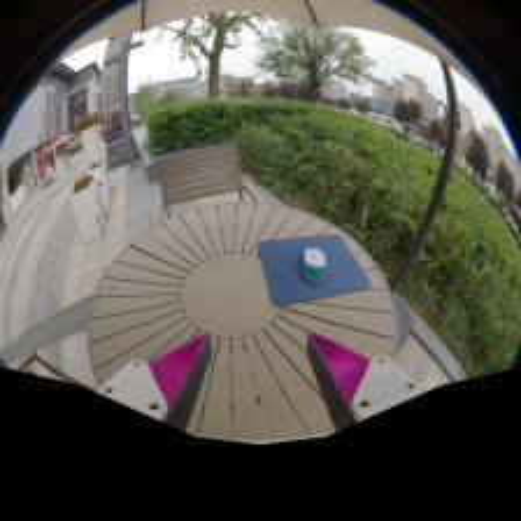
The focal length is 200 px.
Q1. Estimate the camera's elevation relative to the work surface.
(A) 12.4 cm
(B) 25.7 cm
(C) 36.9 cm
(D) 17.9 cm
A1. C

